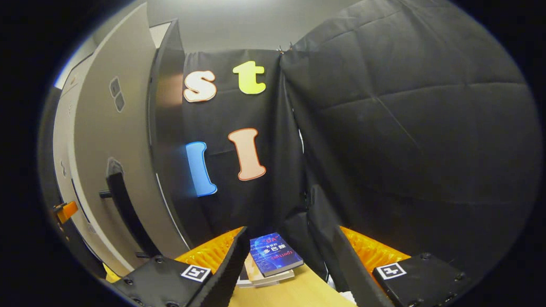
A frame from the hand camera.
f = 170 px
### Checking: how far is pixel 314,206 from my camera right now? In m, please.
Around 0.882 m.

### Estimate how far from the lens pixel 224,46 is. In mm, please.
Around 866 mm.

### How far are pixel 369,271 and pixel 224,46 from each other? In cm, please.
Around 125.7 cm.

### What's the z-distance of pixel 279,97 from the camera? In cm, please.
Around 98.5 cm.

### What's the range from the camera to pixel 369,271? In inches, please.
Around 2.4 in.

